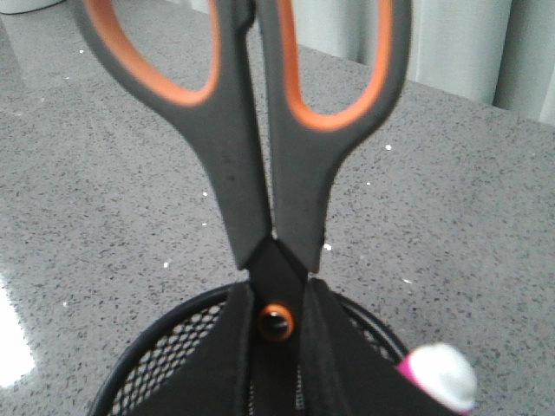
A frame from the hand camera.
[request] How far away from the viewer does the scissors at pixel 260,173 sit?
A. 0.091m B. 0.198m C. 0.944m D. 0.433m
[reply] A. 0.091m
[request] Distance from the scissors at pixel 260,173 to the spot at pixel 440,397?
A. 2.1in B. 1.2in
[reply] A. 2.1in
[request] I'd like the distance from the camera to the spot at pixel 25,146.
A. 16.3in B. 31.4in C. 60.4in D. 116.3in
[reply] A. 16.3in
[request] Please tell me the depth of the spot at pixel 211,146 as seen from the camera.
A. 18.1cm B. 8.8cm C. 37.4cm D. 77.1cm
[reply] B. 8.8cm
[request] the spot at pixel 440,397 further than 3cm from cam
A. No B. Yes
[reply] B. Yes
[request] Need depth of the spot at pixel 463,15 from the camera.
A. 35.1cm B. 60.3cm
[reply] A. 35.1cm
